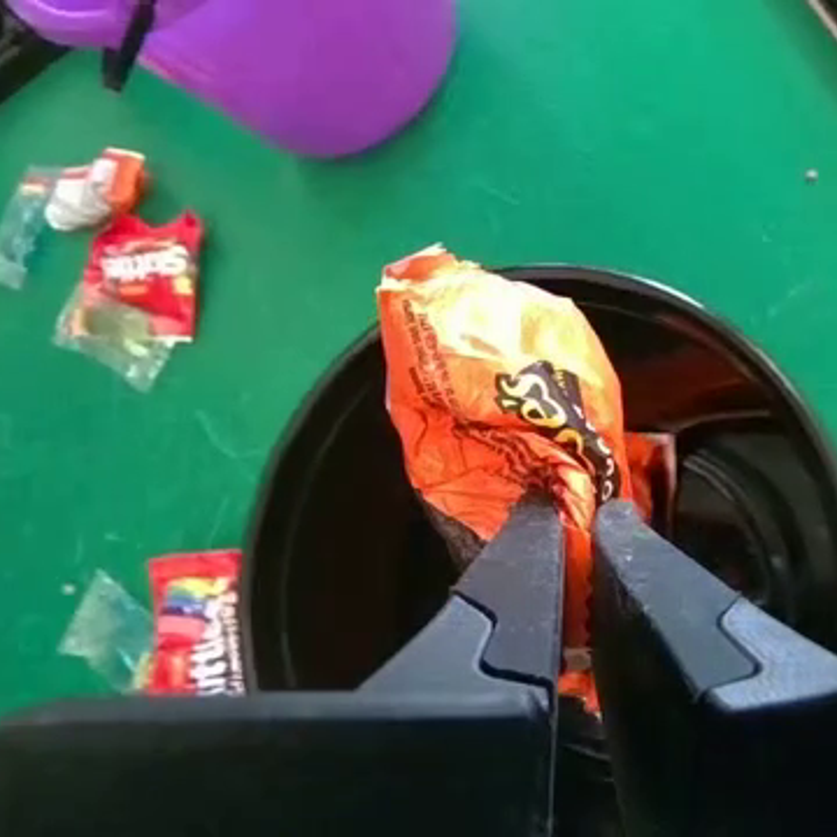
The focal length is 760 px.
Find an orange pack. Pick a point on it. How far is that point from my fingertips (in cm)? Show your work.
Where the fingertips would meet: pixel (588, 542), depth ≈ 10.9 cm
Orange pack: pixel (503, 382), depth ≈ 10.6 cm
Forward = object depth - fingertip depth = 10.6 - 10.9 = -0.3 cm
Right of the fingertips ≈ -1.2 cm
Down from the fingertips ≈ -2.3 cm
Total distance = sqrt(forward^2 + right^2 + down^2) = sqrt((-0.3)^2 + (-1.2)^2 + (-2.3)^2) = 2.6 cm
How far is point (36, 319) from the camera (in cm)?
42.9
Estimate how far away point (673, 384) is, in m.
0.209
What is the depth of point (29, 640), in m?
0.365
